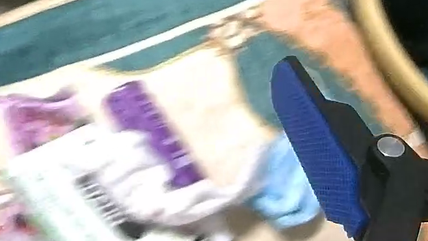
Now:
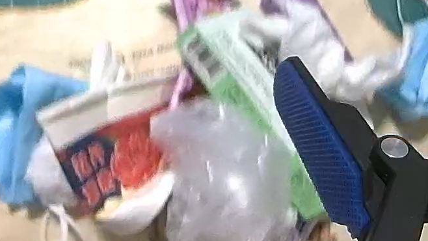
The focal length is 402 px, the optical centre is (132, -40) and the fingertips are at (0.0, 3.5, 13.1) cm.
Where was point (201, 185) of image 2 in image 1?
out of view
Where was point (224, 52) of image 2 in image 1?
[32, 190]
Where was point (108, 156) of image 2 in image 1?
out of view
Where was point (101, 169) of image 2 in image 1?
out of view
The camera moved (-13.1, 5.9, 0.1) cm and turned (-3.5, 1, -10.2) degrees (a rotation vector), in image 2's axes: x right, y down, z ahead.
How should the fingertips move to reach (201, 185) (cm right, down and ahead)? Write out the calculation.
Match in image 1: out of view, so can't triangulate
Depth by eye ≈ 14.2 cm
Right of the camera ≈ 2.8 cm
Down from the camera ≈ 9.1 cm
From the fingertips = (right, down, depth) - fingertips = (2.8, 9.1, 14.2) - (0.0, 3.5, 13.1) = (2.8, 5.6, 1.1) cm
Is that point where the fingertips would close? no
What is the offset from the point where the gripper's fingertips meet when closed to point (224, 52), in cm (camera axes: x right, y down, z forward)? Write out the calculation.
Match in image 1: (32, 190)
Lens distortion: too large to triangulate
Depth by eye ≈ 20.7 cm
Right of the camera ≈ 4.9 cm
Down from the camera ≈ 4.9 cm
From the fingertips = (right, down, depth) - fingertips = (4.9, 4.9, 20.7) - (0.0, 3.5, 13.1) = (4.9, 1.4, 7.6) cm
Is that point where the fingertips would close? no
